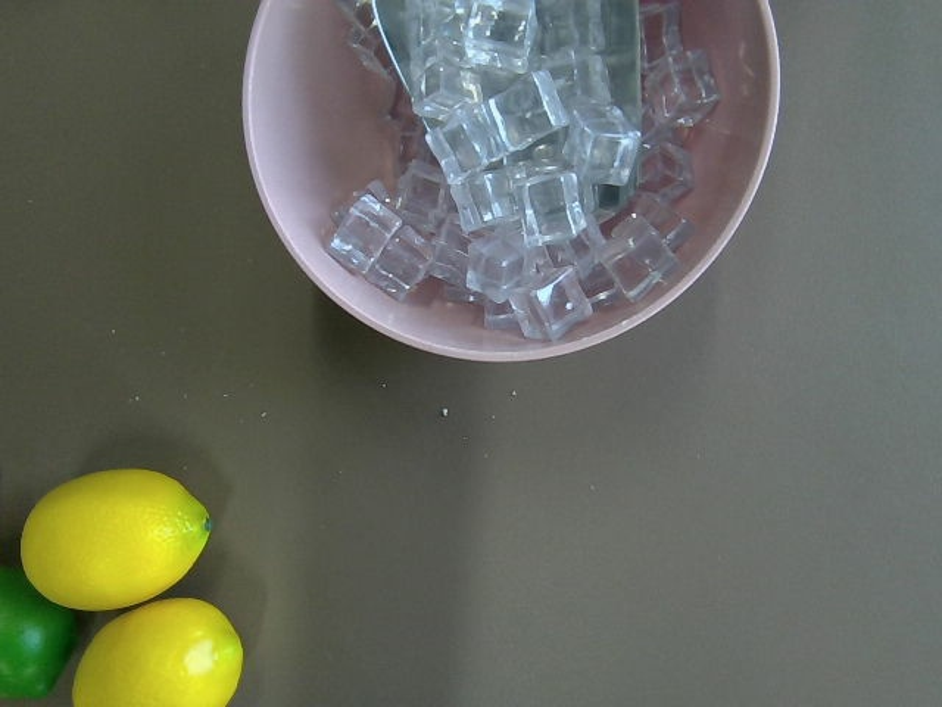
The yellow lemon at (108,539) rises 61 mm from the table.
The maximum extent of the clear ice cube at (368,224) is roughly 32 mm.
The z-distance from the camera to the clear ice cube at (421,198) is 292 mm.
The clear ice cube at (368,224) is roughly 21 mm across.
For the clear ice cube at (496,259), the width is 24 mm.
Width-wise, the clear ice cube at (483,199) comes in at 23 mm.
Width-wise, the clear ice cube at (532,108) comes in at 25 mm.
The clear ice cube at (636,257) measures 23 mm across.
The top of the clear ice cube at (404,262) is 67 mm above the table.
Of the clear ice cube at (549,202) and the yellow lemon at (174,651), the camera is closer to the clear ice cube.
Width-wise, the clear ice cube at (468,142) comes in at 25 mm.
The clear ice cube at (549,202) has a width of 22 mm.
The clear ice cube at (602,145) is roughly 26 mm across.
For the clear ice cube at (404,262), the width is 22 mm.
